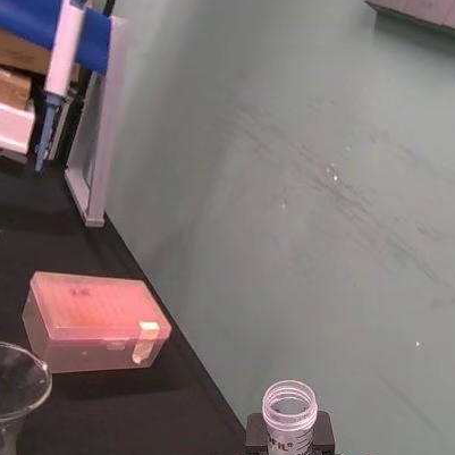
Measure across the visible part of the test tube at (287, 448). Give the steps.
Physical size ≈ 1.4 cm
Opposite edges: (268, 448), (311, 448)
Size in the image = 311 - 268 = 43 px
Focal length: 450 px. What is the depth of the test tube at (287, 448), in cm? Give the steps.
Depth = focal length · physical size / size in the image = 450 · 1.4 / 43 = 14.7 cm
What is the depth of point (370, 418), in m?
0.754
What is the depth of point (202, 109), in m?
1.141
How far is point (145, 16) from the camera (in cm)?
138.1
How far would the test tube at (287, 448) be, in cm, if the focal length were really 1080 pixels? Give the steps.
Depth = focal length · physical size / size in the image = 1080 · 1.4 / 43 = 35.2 cm
